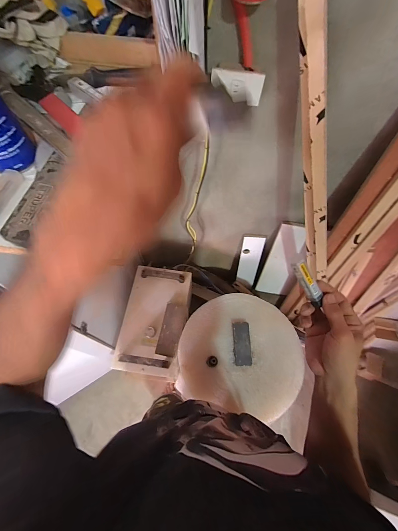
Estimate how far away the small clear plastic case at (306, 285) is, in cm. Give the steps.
Opposite edges: (296, 263), (321, 307)
Real size ~ 8.0 cm
Size in the image = sqrt((321 - 296)**2 + (307 - 263)**2) = 51 px
Focal length ~ 250 px
Distance from the camera = focal length * real size / size in the image = 250 * 8.0 / 51 = 39.2 cm
